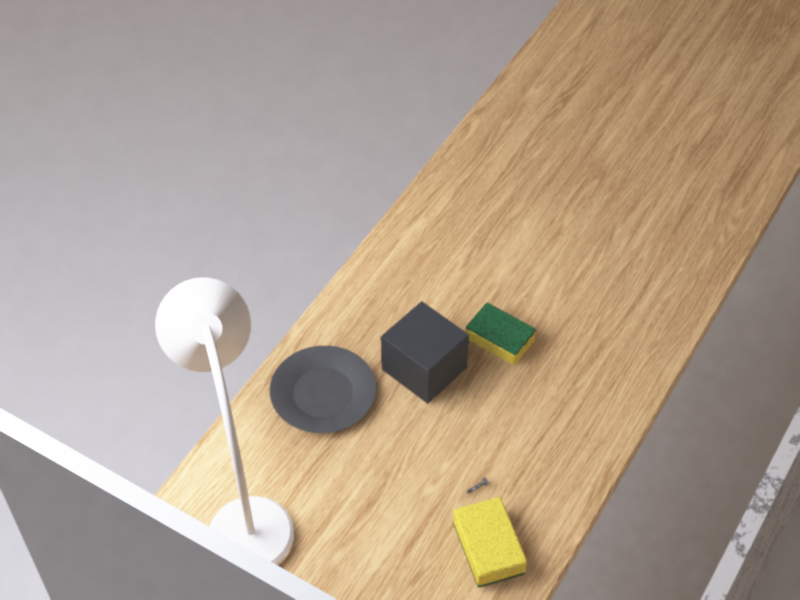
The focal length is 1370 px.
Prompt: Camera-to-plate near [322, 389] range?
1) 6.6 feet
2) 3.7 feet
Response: 1) 6.6 feet

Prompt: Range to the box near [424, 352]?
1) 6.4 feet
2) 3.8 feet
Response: 1) 6.4 feet

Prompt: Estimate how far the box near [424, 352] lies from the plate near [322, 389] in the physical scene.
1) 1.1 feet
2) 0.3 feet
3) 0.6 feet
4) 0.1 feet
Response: 3) 0.6 feet

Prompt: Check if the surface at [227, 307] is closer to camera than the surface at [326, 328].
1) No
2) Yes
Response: 2) Yes

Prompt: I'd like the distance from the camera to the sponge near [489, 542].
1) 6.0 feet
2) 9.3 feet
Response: 1) 6.0 feet

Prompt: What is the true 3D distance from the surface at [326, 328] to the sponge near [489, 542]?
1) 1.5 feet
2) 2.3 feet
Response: 1) 1.5 feet

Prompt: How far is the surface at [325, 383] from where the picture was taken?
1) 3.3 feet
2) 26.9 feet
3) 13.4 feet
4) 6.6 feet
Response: 4) 6.6 feet

